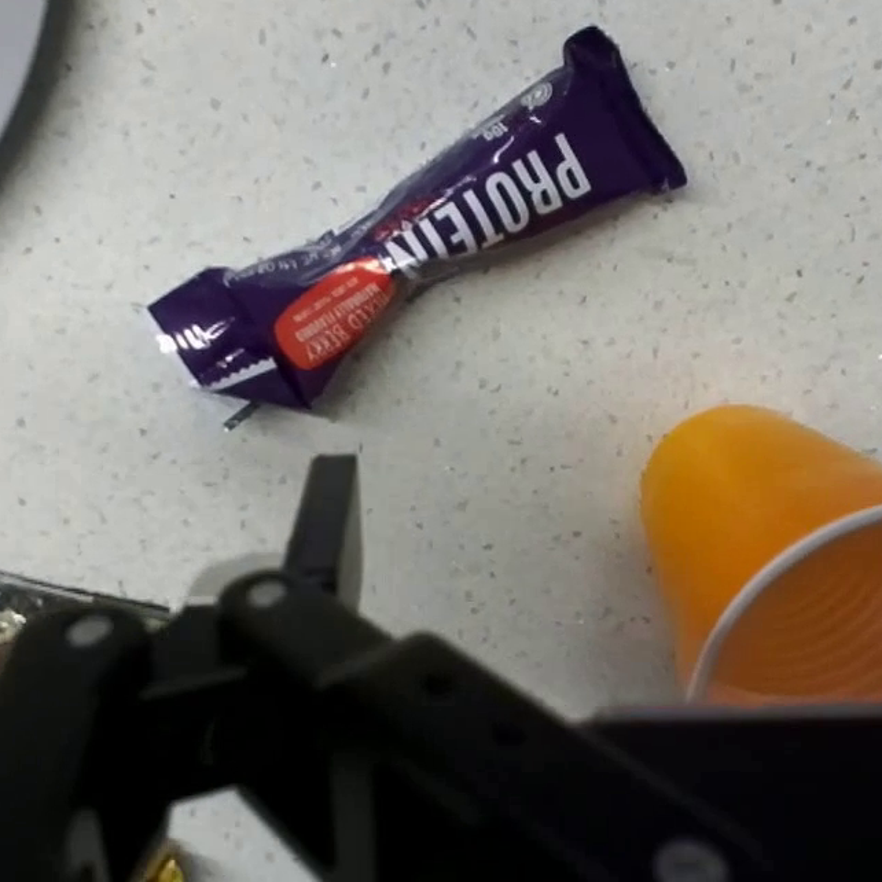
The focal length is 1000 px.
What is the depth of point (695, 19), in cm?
27.7
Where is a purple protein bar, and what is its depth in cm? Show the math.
Location: (264, 323)
Opposite edges: (189, 370), (639, 103)
Apparent size = √((639 − 189)² + (370 − 103)²) = 523 px
True size ≈ 14.2 cm
Depth = focal length × true size / apparent size = 1000 × 14.2 / 523 = 27.2 cm
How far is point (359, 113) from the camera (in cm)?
28.0
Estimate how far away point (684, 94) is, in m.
0.282
